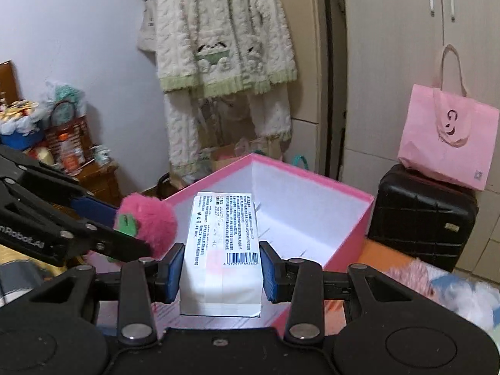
How far away does the pale pink paper bag sit from the point where this was shot? (in inches) Return JSON.
Answer: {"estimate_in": 25.1}
Do you know how wide the white tissue pack is? (in inches) Return JSON.
Answer: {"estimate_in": 1.4}
What's the z-distance of the white tissue pack from the camera? (in inches) Return JSON.
Answer: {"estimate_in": 4.8}
